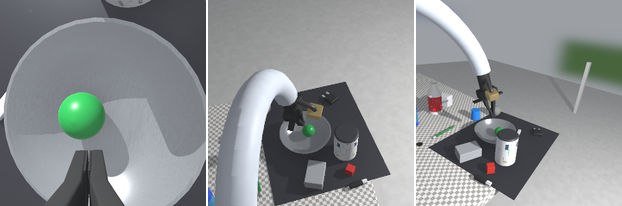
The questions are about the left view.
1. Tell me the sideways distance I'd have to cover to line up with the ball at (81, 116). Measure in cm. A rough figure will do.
1 centimetre left
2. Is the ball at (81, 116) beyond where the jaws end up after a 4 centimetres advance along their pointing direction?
yes
